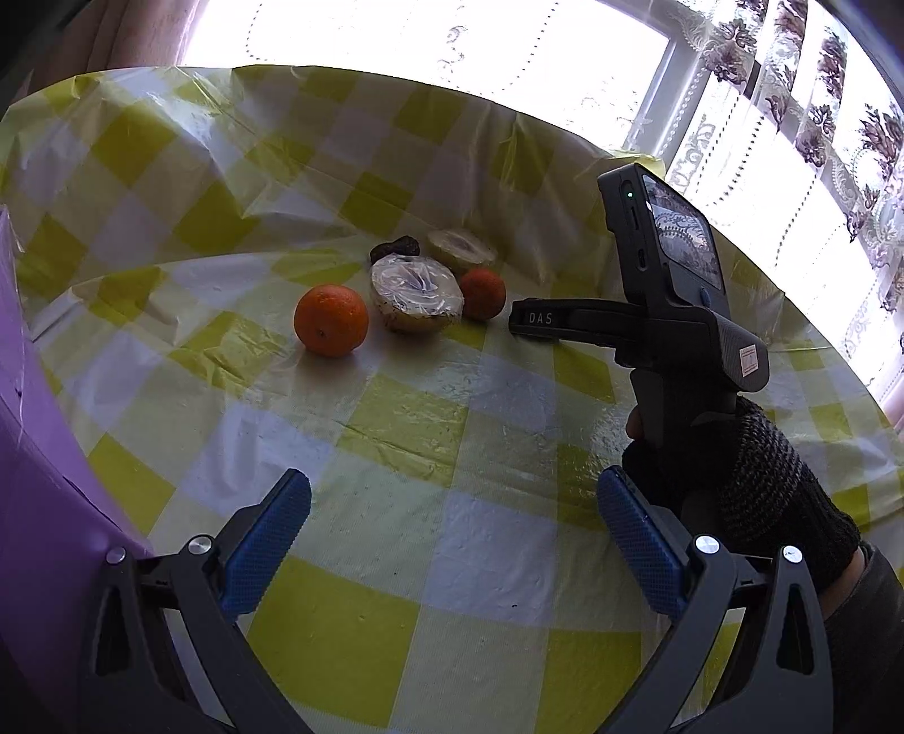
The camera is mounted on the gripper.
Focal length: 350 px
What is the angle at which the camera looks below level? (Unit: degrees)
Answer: 39
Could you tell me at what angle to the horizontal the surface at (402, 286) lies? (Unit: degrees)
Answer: 10
